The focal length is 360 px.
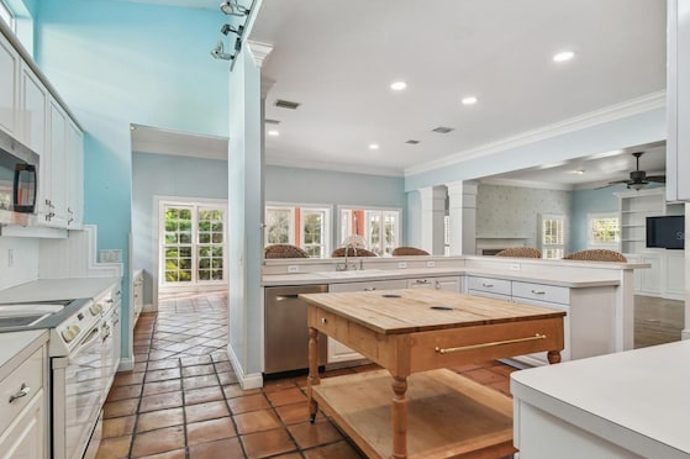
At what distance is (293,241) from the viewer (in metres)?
7.43

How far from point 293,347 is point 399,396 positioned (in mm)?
1660

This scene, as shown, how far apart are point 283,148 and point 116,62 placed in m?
3.22

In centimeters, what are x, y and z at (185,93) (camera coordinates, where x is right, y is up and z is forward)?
(-161, 137, 353)

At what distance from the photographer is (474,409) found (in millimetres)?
2068

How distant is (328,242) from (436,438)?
5.97 m

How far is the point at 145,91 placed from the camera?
336 cm

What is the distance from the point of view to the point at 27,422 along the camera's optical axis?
115 centimetres

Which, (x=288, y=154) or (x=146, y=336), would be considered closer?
(x=146, y=336)

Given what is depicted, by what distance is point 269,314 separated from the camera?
2.94 meters

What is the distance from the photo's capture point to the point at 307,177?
7.39 meters

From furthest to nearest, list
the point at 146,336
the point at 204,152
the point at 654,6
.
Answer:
1. the point at 204,152
2. the point at 146,336
3. the point at 654,6

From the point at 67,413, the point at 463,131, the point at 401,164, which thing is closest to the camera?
the point at 67,413

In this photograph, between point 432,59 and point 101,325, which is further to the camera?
point 432,59

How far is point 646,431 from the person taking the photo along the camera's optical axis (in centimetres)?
58

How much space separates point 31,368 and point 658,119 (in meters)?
5.48

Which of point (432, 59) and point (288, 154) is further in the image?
point (288, 154)

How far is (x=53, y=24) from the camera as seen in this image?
3132mm

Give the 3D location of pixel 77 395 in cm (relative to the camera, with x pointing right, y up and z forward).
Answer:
(-121, -75, 153)

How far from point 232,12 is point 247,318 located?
2.35m

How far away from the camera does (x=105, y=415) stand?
232 cm

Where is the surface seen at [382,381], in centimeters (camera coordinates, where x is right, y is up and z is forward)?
(24, -103, 241)

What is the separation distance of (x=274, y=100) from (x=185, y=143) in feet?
8.72
